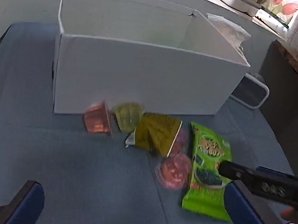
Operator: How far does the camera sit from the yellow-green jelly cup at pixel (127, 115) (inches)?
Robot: 11.4 in.
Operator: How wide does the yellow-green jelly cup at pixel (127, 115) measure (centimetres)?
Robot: 3.8 cm.
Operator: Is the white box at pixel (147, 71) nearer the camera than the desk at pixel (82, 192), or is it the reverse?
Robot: The desk.
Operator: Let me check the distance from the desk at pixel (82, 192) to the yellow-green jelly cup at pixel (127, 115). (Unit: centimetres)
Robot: 11.7 cm.
